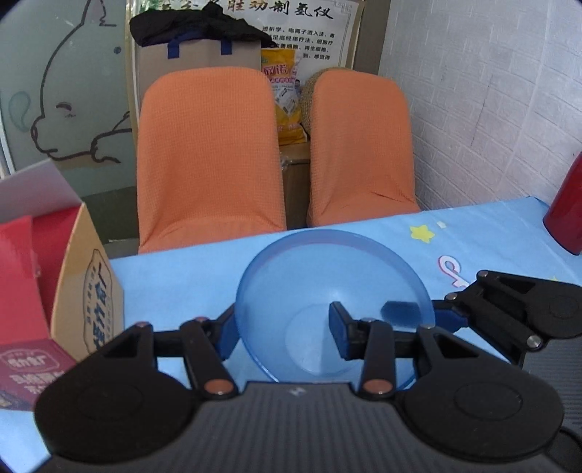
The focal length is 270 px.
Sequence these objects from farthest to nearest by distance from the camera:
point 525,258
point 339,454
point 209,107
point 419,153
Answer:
point 419,153 → point 209,107 → point 525,258 → point 339,454

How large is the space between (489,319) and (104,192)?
140.7 centimetres

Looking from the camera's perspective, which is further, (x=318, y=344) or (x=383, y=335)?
(x=318, y=344)

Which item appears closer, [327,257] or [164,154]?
[327,257]

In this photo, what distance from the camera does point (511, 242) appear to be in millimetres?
355

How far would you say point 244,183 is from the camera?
641mm

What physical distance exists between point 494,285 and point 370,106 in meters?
0.73

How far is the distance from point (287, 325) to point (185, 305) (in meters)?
0.13

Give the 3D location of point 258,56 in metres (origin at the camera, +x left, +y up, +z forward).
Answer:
(0.139, 0.610, 0.734)

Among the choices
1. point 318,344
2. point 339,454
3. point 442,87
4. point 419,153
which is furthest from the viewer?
point 419,153

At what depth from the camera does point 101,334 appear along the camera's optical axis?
0.14m

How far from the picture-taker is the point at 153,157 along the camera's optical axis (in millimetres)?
553

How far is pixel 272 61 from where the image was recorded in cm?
84.3

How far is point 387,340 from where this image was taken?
85mm

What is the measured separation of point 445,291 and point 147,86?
0.94 m

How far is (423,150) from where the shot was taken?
3.001 ft

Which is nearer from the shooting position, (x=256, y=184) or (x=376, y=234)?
(x=376, y=234)

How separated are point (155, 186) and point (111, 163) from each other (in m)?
0.66

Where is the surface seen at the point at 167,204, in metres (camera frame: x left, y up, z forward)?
(0.332, 0.094, 0.612)

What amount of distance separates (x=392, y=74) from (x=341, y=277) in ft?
3.79

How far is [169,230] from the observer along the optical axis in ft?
2.07

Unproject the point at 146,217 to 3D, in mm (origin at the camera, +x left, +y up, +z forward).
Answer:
(384, 60, 593)

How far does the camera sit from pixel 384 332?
0.09 metres
